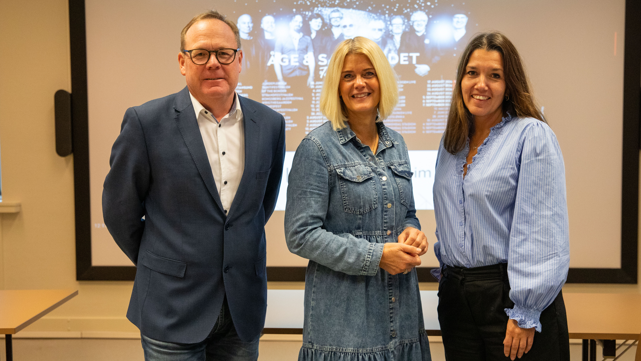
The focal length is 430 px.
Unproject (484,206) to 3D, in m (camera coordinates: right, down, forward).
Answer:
(0.57, 0.09, 1.49)

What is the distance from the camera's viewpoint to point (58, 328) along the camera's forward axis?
3.88 metres

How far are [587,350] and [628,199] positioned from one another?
1.79 metres

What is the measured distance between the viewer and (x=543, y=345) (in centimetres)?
143

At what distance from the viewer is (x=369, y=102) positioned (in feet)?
5.22

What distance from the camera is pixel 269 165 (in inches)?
65.6

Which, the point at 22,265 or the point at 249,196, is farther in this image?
the point at 22,265

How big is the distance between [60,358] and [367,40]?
3579 millimetres

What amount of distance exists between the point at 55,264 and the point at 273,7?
299cm

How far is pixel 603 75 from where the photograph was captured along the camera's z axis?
3.53 metres

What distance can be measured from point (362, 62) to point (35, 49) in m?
3.50

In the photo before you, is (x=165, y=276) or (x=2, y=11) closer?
(x=165, y=276)

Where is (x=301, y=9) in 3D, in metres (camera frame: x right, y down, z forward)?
(-0.16, -1.43, 3.58)

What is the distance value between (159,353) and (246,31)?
281 cm

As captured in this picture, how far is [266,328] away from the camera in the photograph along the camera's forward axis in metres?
2.52

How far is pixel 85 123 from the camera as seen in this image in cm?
371

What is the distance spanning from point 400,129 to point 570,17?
166cm

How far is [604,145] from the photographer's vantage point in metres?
3.57

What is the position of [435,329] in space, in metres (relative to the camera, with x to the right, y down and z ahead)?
(0.96, 1.24, 3.58)

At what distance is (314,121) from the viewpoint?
3668 mm

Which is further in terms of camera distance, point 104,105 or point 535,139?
point 104,105
